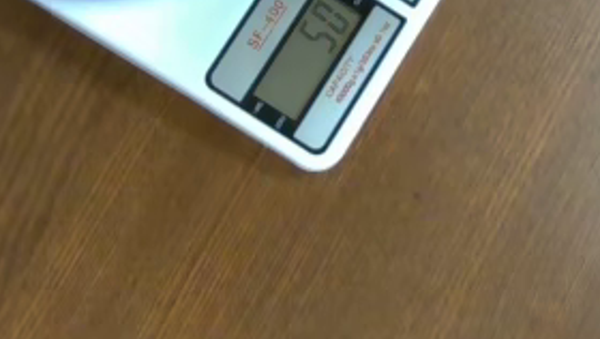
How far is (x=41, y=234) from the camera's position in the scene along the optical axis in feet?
0.953

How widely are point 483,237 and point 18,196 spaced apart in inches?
7.66

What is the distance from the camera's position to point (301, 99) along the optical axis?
280 mm

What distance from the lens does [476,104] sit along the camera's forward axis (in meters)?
0.296

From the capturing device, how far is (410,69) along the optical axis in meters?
0.299

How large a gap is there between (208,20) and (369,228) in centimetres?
10.6

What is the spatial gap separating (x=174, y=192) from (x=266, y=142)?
46 mm

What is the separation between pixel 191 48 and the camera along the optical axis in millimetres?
278

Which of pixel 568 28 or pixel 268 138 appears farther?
pixel 568 28

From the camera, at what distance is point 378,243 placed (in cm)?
28.8

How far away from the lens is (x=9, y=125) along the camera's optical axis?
298mm

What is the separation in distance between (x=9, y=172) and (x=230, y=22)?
0.112 m

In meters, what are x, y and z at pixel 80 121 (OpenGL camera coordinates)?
(-0.092, 0.020, -0.298)

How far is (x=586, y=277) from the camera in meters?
0.285

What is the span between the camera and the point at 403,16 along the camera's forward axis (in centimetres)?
28.7

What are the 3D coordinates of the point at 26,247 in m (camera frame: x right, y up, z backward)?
(-0.112, -0.032, -0.290)

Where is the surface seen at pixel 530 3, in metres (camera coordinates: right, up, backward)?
(0.101, 0.072, -0.303)

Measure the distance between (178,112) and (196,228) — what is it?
50 mm

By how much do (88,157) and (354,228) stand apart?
11.5 cm
